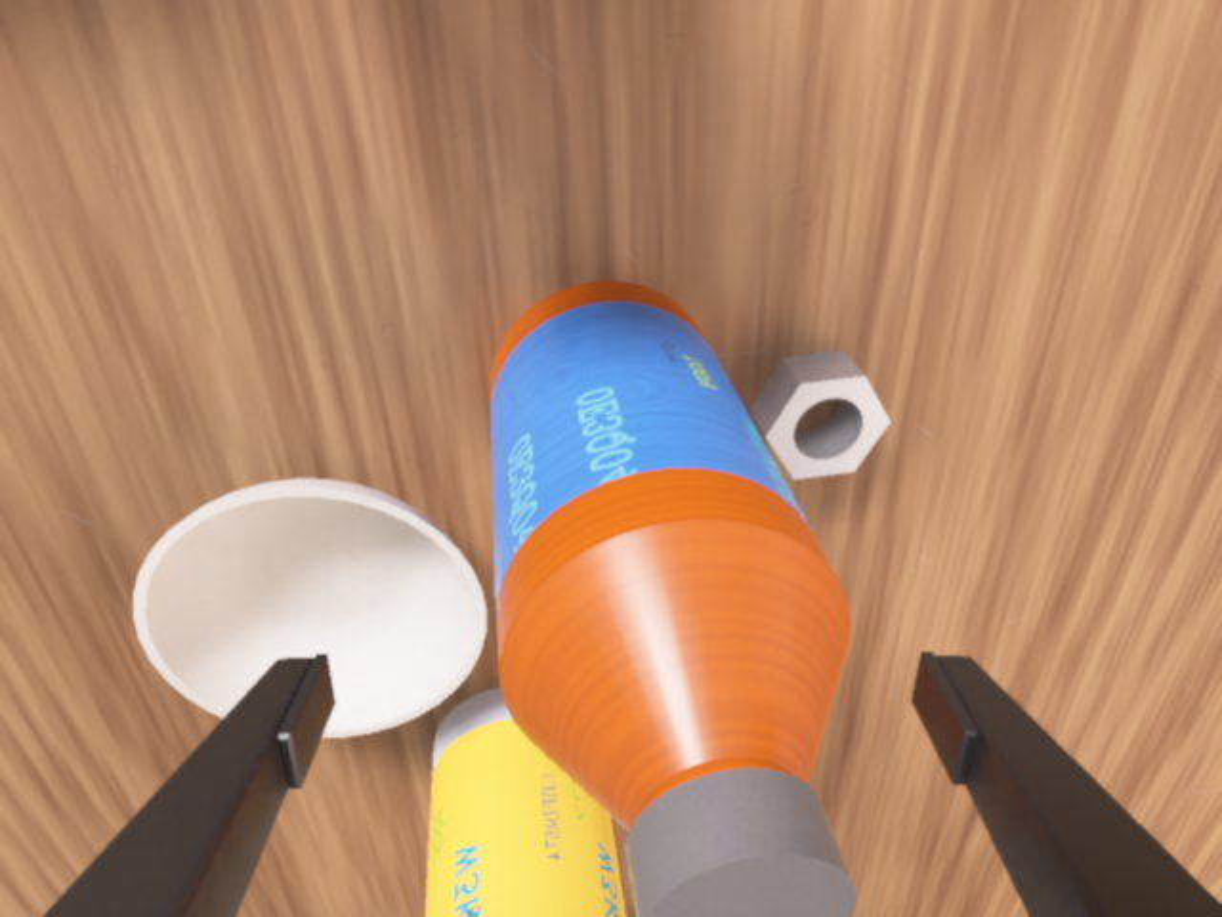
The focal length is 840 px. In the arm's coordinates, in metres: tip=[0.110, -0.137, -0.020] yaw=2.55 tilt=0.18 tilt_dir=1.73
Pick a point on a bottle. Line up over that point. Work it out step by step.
Bottle: pixel (665, 606)
Spot straight below the gripper: (612, 608)
Gap right in the image ≈ 0.008 m
Gap up in the image ≈ 0.001 m
Image right, in the arm's axes = (cos(yaw), sin(yaw)) = (cos(2.55), sin(2.55)) = (-0.830, 0.558)
Image up, in the arm's axes = (-sin(yaw), cos(yaw)) = (-0.558, -0.830)
Move = gap right · image right + gap up · image up = 0.008 · (-0.830, 0.558) + 0.001 · (-0.558, -0.830) = (-0.007, 0.004) m
Target = tip + move = (0.110, -0.137) + (-0.007, 0.004) = (0.103, -0.133) m
Length of the move = √((-0.007)² + 0.004²) = 0.008 m
Lined up before moving (within 0.02 m)? 0.008 < 0.02, so yes
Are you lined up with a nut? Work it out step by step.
Nut: pixel (835, 434)
Spot straight below the gripper: (612, 608)
Gap right in the image ≈ 0.084 m
Gap up in the image ≈ -0.040 m (measured in the arm's xy plane; from this camera angle, the point appears above the landing spot)
Image right, in the arm's axes = (cos(yaw), sin(yaw)) = (cos(2.55), sin(2.55)) = (-0.830, 0.558)
Image up, in the arm's axes = (-sin(yaw), cos(yaw)) = (-0.558, -0.830)
Move = gap right · image right + gap up · image up = 0.084 · (-0.830, 0.558) + (-0.040) · (-0.558, -0.830) = (-0.047, 0.080) m
Target = tip + move = (0.110, -0.137) + (-0.047, 0.080) = (0.063, -0.057) m
Length of the move = √((-0.047)² + 0.080²) = 0.093 m
Lined up (within 0.02 m)? 0.093 ≥ 0.02, so no
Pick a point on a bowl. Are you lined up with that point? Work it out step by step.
Bowl: pixel (312, 600)
Spot straight below the gripper: (612, 608)
Gap right in the image ≈ -0.079 m
Gap up in the image ≈ -0.092 m
Image right, in the arm's axes = (cos(yaw), sin(yaw)) = (cos(2.55), sin(2.55)) = (-0.830, 0.558)
Image up, in the arm's axes = (-sin(yaw), cos(yaw)) = (-0.558, -0.830)
Move = gap right · image right + gap up · image up = -0.079 · (-0.830, 0.558) + (-0.092) · (-0.558, -0.830) = (0.117, 0.032) m
Target = tip + move = (0.110, -0.137) + (0.117, 0.032) = (0.227, -0.105) m
Length of the move = √(0.117² + 0.032²) = 0.121 m
Lined up (within 0.02 m)? 0.121 ≥ 0.02, so no
